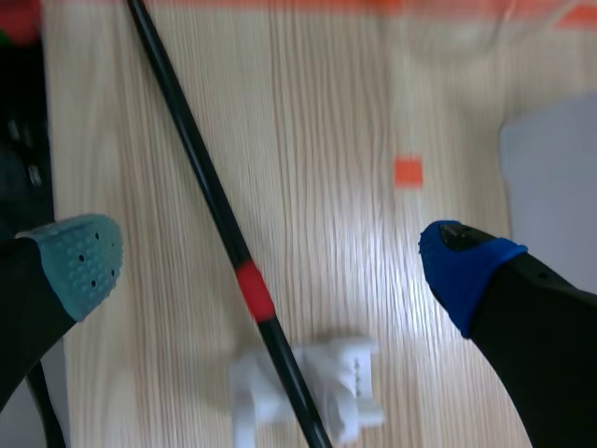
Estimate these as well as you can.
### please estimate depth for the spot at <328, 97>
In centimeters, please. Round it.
23

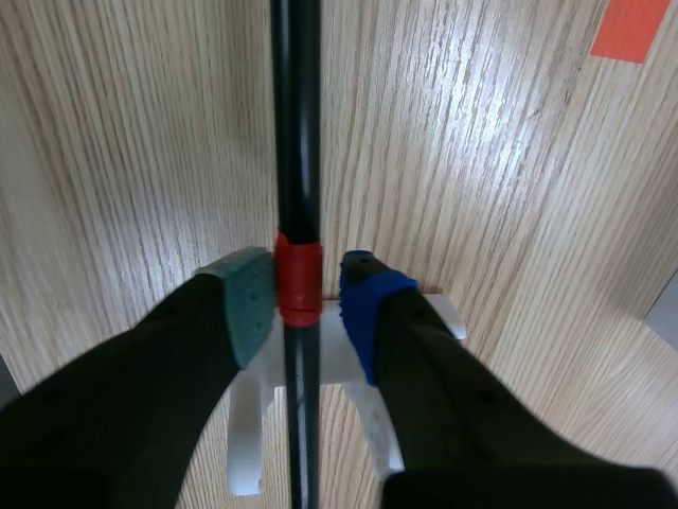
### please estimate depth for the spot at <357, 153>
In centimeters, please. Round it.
13

